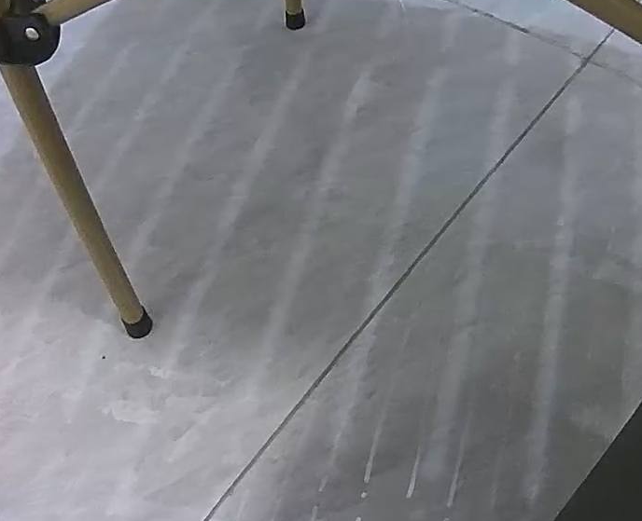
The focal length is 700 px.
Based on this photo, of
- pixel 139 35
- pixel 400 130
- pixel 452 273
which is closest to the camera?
pixel 452 273

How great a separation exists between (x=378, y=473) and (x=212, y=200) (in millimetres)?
298

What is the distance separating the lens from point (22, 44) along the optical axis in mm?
317

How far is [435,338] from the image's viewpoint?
1.772 ft

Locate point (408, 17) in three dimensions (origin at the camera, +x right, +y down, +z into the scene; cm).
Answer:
(9.7, -29.0, 78.7)

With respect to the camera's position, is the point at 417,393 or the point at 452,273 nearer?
the point at 417,393

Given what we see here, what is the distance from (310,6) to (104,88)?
26.0 centimetres

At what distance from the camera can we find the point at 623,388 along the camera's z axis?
0.502 metres

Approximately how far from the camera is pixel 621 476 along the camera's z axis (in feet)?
0.801

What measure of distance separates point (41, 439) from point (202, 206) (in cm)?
25.3

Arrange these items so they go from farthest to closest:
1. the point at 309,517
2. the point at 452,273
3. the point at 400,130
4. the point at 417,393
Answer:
the point at 400,130, the point at 452,273, the point at 417,393, the point at 309,517

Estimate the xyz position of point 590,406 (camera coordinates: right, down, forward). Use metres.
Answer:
(0.205, 0.108, 0.495)

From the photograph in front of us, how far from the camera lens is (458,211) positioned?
61.2cm

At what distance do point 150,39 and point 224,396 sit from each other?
1.594ft

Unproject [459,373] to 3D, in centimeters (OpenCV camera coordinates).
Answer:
(10.6, 8.5, 52.1)

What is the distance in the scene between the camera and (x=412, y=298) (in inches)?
22.14

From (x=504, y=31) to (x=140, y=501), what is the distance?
62.8 cm

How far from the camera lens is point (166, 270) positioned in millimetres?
600

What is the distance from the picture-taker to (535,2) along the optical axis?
0.798m

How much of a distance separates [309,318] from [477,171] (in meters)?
0.215

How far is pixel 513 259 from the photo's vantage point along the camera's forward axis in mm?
578

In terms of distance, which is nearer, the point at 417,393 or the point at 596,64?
the point at 417,393

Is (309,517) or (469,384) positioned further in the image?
(469,384)
